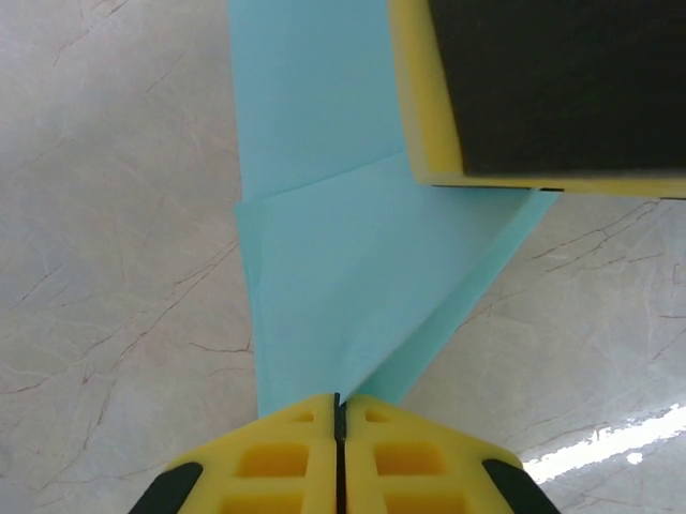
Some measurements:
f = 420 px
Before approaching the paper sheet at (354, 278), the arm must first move 4 mm right and 19 mm up.
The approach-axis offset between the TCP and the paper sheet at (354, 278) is 30 mm.
